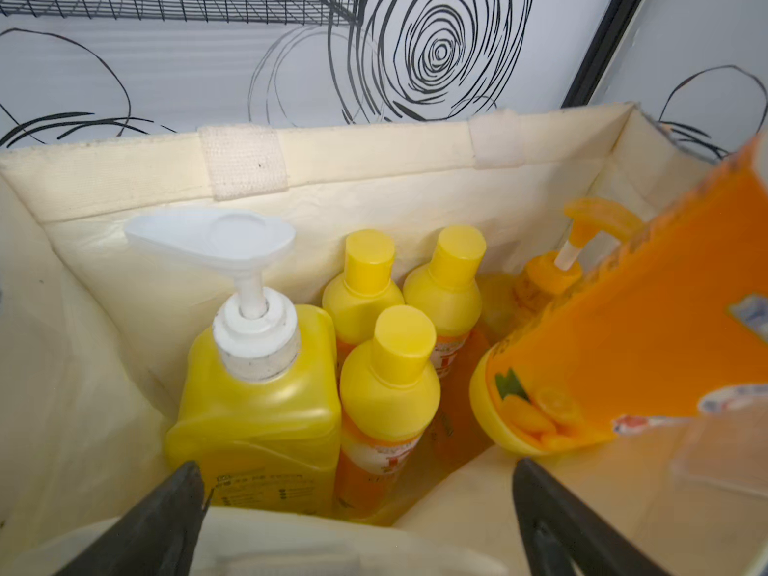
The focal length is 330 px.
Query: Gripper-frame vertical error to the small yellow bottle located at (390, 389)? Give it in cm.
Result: Down: 2.4 cm
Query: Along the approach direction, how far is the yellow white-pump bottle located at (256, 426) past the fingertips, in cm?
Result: About 3.9 cm
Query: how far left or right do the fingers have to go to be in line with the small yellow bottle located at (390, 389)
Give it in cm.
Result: Right: 1.6 cm
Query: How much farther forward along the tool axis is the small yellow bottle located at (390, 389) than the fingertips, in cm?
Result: About 5.7 cm
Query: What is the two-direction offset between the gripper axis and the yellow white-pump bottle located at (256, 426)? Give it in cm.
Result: Left: 4.3 cm and down: 2.6 cm
